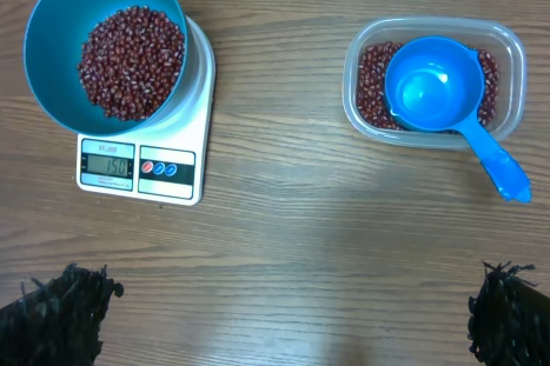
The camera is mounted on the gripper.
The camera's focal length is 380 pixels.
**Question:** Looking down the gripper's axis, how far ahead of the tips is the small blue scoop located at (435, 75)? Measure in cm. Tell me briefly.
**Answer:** About 31.6 cm along the axis.

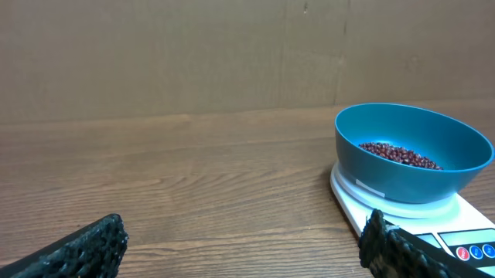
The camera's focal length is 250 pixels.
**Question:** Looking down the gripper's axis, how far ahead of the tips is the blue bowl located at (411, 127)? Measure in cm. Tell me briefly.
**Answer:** About 26.9 cm along the axis.

